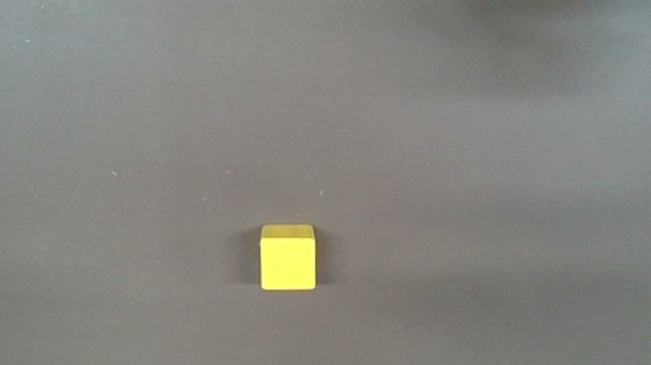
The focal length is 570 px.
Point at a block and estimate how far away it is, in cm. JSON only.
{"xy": [287, 259], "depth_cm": 51.6}
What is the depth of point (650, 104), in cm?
53.2
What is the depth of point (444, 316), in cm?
57.9
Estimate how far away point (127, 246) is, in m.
0.568
